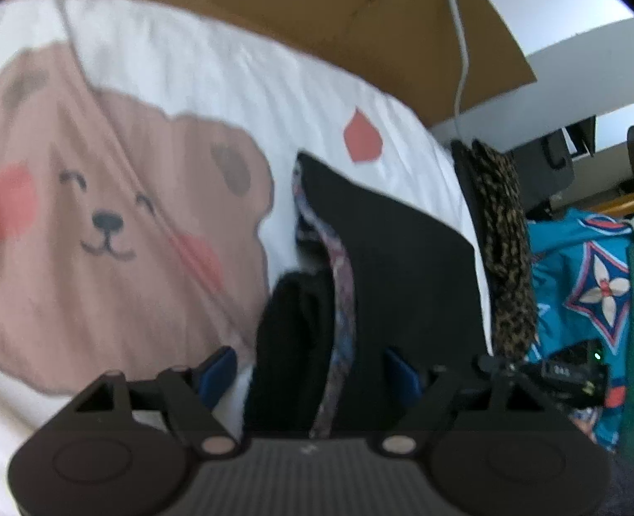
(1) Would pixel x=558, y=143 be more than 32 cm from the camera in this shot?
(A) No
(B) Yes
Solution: B
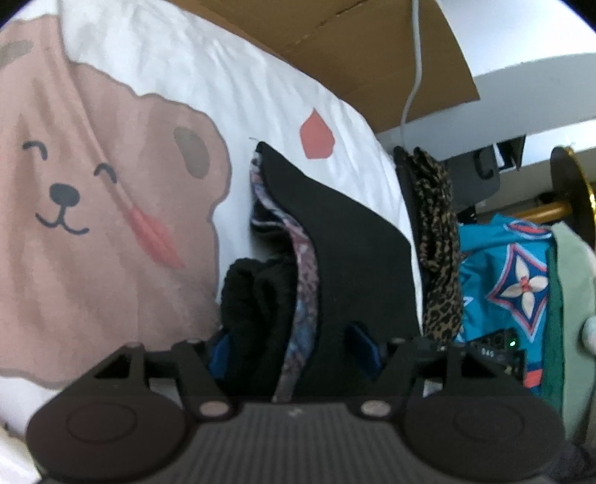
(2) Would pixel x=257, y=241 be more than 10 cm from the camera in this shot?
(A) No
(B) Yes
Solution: B
